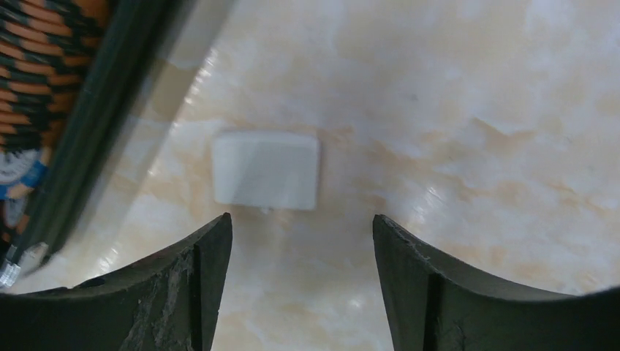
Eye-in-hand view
### How far away does point (537,186) sit from the point where this was shot in cm?
14.3 centimeters

### depth from camera for point (315,281)
Report lengths in cm.
16.0 centimeters

### Tell me the distance from the camera to point (470,304). Report lengths in cm.
6.2 centimeters

